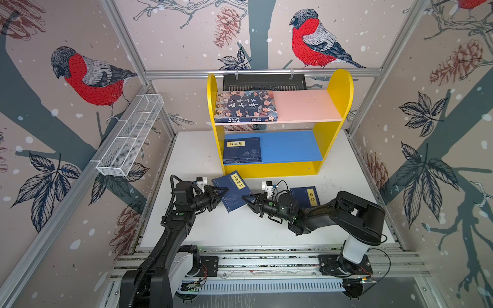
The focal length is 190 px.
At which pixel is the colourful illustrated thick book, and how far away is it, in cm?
(232, 106), 72.3 cm
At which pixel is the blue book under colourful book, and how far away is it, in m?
(239, 150), 0.928 m
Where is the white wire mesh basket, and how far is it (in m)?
(116, 160), 0.706 m
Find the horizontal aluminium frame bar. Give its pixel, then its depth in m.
(356, 71), 0.937 m
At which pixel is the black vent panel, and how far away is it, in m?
(244, 82), 0.955 m
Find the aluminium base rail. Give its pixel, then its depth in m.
(243, 271), 0.735 m
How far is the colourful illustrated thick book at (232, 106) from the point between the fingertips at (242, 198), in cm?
37.6
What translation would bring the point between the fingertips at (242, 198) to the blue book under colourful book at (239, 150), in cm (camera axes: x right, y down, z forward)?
-2.2, -19.6, 14.8
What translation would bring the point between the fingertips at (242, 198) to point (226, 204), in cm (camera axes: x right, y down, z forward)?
-6.2, 1.8, -2.8
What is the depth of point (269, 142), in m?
0.984
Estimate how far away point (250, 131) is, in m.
1.247
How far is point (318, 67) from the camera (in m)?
0.951
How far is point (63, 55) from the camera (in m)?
0.570
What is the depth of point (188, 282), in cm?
73.5
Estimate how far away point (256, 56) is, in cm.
91.3
